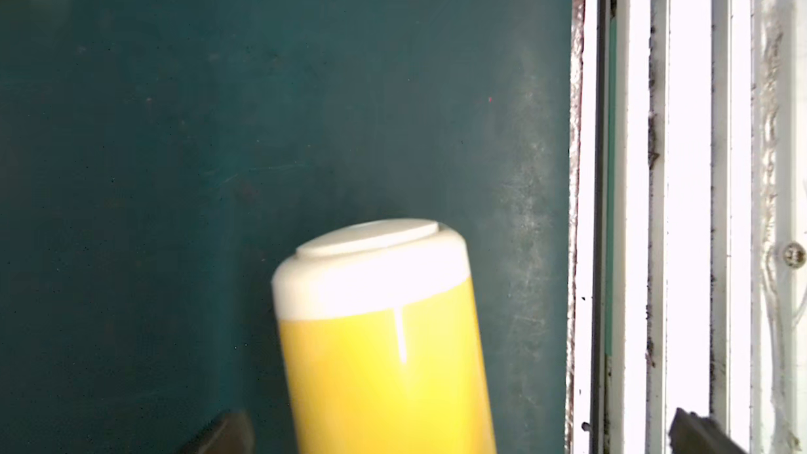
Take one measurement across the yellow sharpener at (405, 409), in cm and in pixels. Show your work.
Physical size: about 4.4 cm
Opposite edges: (295, 426), (488, 397)
Size in pixels = sqrt((488 - 295)^2 + (426 - 397)^2) = 195 px
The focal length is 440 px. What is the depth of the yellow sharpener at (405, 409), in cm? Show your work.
Depth = focal length * physical size / size in pixels = 440 * 4.4 / 195 = 9.9 cm
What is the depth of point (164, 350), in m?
0.16
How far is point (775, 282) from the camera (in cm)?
19.1
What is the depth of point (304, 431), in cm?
9.9
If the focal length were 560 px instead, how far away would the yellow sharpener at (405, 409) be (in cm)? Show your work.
Depth = focal length * physical size / size in pixels = 560 * 4.4 / 195 = 12.6 cm
